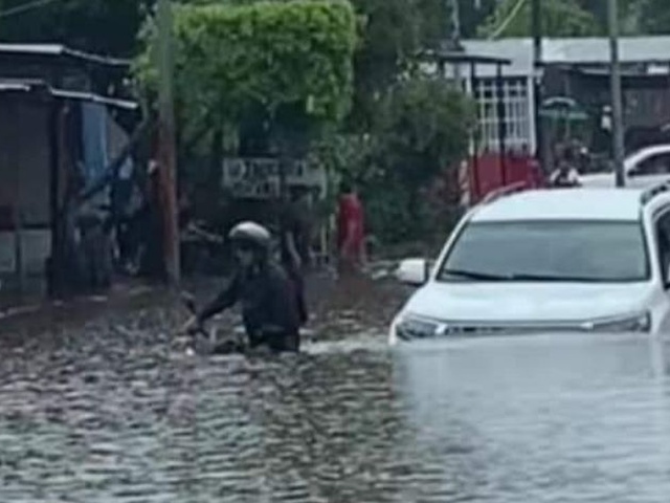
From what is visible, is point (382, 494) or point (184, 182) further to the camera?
point (184, 182)

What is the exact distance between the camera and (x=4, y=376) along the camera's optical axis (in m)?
20.4

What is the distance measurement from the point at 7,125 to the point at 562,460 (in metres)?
27.9

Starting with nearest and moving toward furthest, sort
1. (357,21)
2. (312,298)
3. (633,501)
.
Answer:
1. (633,501)
2. (312,298)
3. (357,21)

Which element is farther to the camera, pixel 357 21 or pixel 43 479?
pixel 357 21

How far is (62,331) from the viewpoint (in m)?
27.8

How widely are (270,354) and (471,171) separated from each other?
3219cm

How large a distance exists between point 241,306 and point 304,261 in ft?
61.5

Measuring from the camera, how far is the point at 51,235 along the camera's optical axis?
118 feet

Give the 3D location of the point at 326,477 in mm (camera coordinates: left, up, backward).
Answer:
(37, -928, -11461)

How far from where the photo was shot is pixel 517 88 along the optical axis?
6015 cm

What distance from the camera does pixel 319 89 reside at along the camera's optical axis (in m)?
36.2

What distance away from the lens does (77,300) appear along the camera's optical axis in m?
33.6

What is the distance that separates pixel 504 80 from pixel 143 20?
16.5 metres

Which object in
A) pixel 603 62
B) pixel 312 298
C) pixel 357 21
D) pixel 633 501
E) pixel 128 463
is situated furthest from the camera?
pixel 603 62

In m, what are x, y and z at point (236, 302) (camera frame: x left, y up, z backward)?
(0.67, -0.34, -18.77)

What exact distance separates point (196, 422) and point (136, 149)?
24.6m

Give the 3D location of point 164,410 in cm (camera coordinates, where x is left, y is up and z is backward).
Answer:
(91, -85, -1489)

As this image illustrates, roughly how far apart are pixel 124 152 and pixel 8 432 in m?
24.3

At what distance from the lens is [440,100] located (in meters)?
42.4

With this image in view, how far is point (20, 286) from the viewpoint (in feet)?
118

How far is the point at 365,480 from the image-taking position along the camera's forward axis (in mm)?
11242

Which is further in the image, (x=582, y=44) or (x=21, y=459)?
(x=582, y=44)
